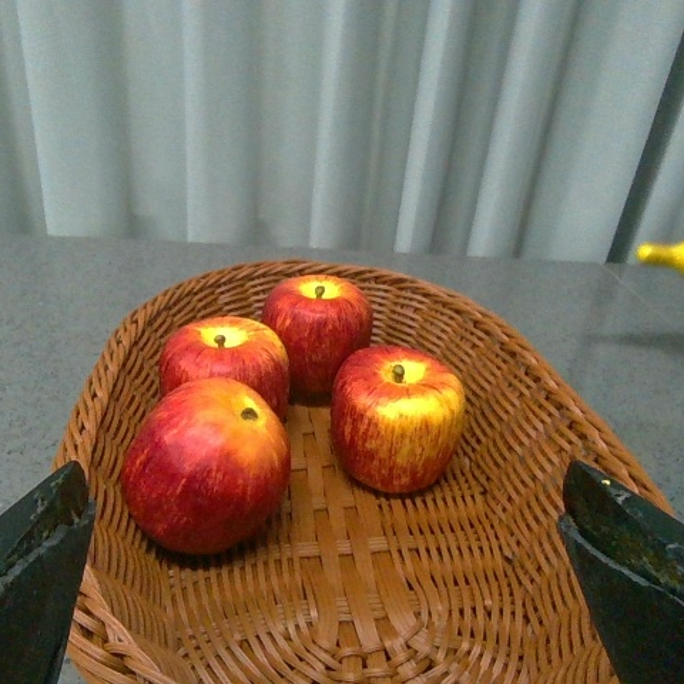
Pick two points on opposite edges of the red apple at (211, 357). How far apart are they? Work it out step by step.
Real size ≈ 6.8 cm
Endpoints: (165, 347), (289, 374)
Size in pixels = √((289 − 165)² + (374 − 347)²) = 127 px
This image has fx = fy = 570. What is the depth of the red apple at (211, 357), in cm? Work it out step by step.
Depth = focal length × real size ÷ size in pixels = 570 × 6.8 ÷ 127 = 30.5 cm
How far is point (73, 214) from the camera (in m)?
0.656
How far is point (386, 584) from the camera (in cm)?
24.8
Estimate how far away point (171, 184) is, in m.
0.666
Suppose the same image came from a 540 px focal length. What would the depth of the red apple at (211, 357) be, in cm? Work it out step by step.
Depth = focal length × real size ÷ size in pixels = 540 × 6.8 ÷ 127 = 28.9 cm
